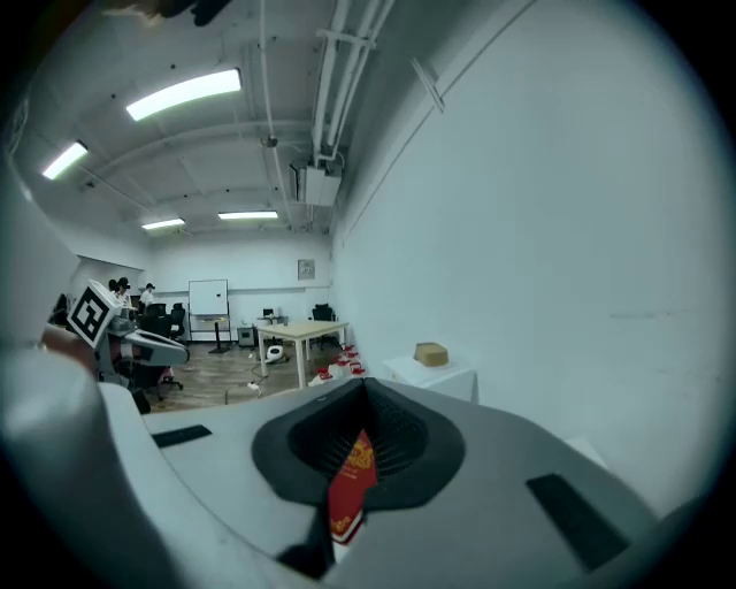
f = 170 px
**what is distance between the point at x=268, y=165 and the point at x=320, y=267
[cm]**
~287.4 centimetres

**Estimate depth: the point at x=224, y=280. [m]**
~3.930 metres

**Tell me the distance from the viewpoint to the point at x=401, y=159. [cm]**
~106.8 centimetres

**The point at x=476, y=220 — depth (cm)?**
~59.0 centimetres

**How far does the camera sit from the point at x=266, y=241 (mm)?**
~4320 millimetres

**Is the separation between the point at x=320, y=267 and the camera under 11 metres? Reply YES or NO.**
YES

